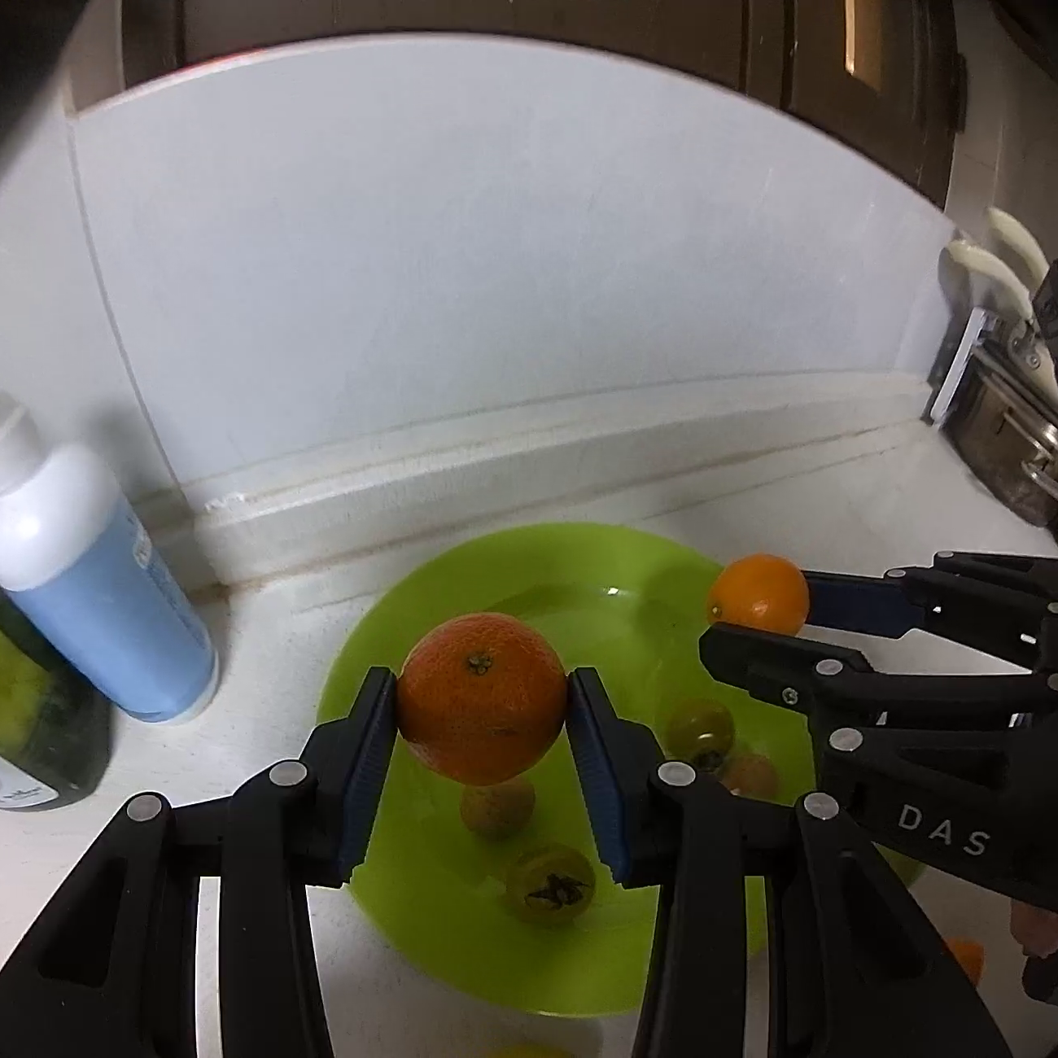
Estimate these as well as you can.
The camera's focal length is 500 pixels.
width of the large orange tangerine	0.04 metres
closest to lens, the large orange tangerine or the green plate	the large orange tangerine
